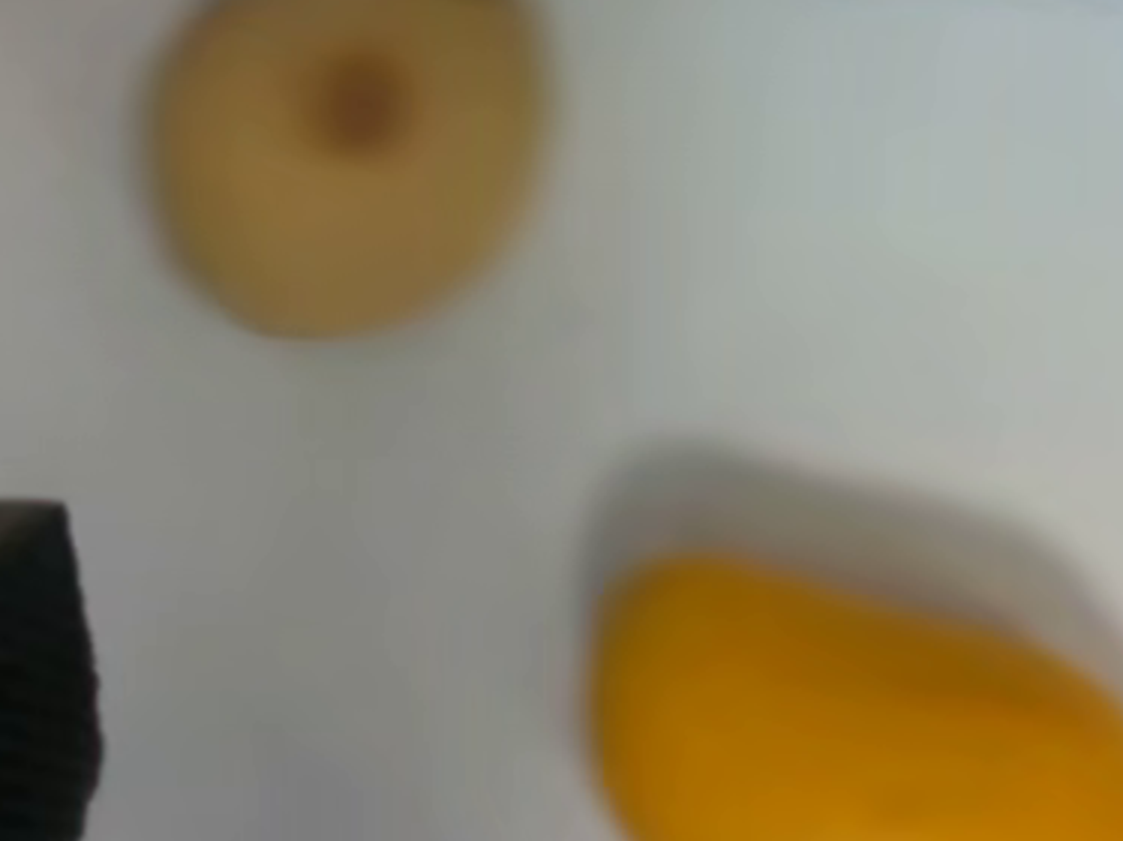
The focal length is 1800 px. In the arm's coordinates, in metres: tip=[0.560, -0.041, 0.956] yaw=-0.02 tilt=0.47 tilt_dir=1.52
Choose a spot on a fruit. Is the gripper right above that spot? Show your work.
Fruit: pixel (800, 731)
Going straight down, the gripper lands at: (799, 428)
Error right in the image ≈ -0.001 m
Error up in the image ≈ -0.044 m
Image right, in the arm's axes = (cos(yaw), sin(yaw)) = (cos(-0.02), sin(-0.02)) = (1.000, -0.020)
Image up, in the arm's axes = (-sin(yaw), cos(yaw)) = (0.020, 1.000)
Move = error right × image right + error up × image up = -0.001 × (1.000, -0.020) + (-0.044) × (0.020, 1.000) = (-0.002, -0.044) m
Goal = tip + move = (0.560, -0.041) + (-0.002, -0.044) = (0.558, -0.085) m
Length of the move = √((-0.002)² + (-0.044)²) = 0.044 m
Lined up (within 0.02 m)? 0.044 ≥ 0.02, so no
